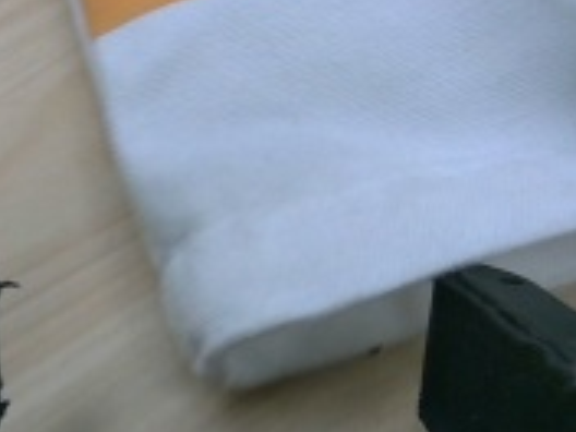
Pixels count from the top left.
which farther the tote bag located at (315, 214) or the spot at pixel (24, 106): the spot at pixel (24, 106)
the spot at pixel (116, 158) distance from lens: 0.138 m
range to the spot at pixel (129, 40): 0.150 m
